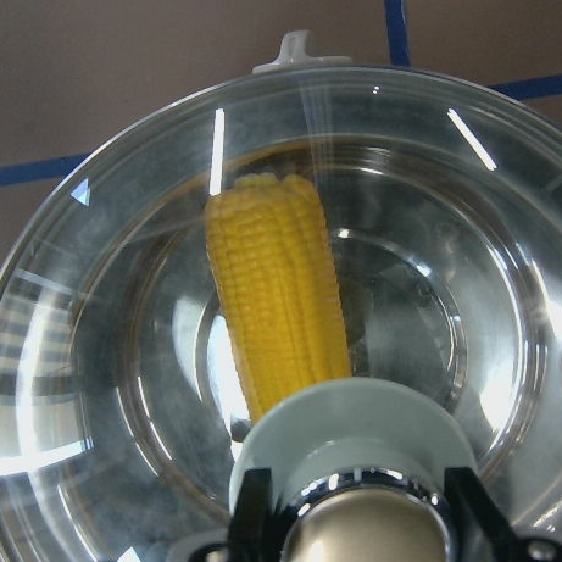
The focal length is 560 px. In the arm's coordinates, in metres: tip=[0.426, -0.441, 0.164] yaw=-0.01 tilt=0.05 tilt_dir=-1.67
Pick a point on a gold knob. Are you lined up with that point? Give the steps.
Gold knob: pixel (369, 540)
Where the gripper would land: (358, 498)
Gap right in the picture: about 0.000 m
Gap up in the picture: about 0.005 m, after correcting for the viewing angle (in raw pixels, the point is below the landing spot)
Picture right, in the arm's axes = (cos(yaw), sin(yaw)) = (cos(-0.01), sin(-0.01)) = (1.000, -0.010)
Picture up, in the arm's axes = (-sin(yaw), cos(yaw)) = (0.010, 1.000)
Move = gap right * picture right + gap up * picture up = 0.000 * (1.000, -0.010) + 0.005 * (0.010, 1.000) = (0.000, 0.005) m
Target = tip + move = (0.426, -0.441) + (0.000, 0.005) = (0.426, -0.436) m
Distance to move = sqrt(0.000^2 + 0.005^2) = 0.005 m
Lined up (within 0.02 m)? 0.005 < 0.02, so yes
